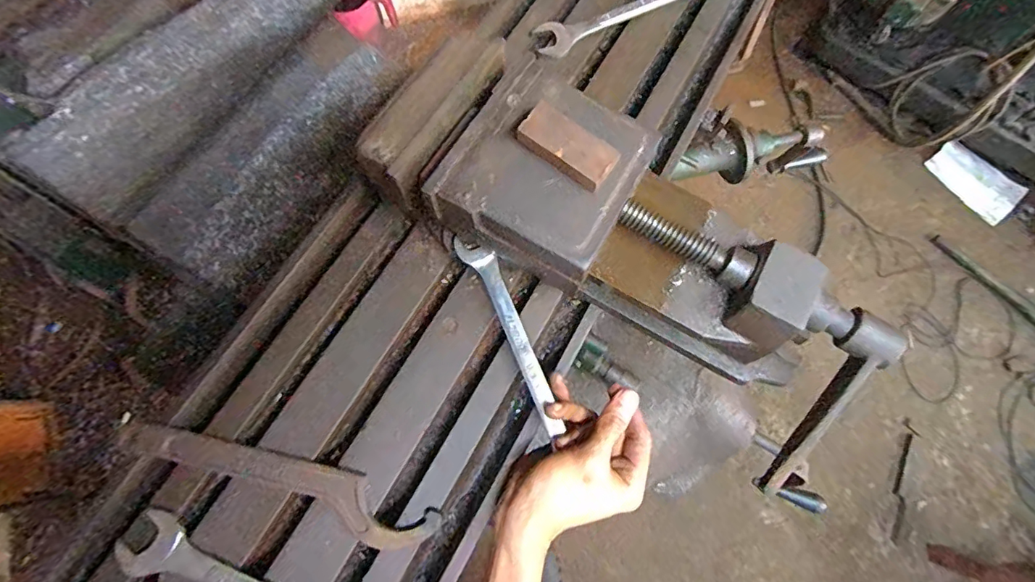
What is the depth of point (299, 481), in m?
0.38
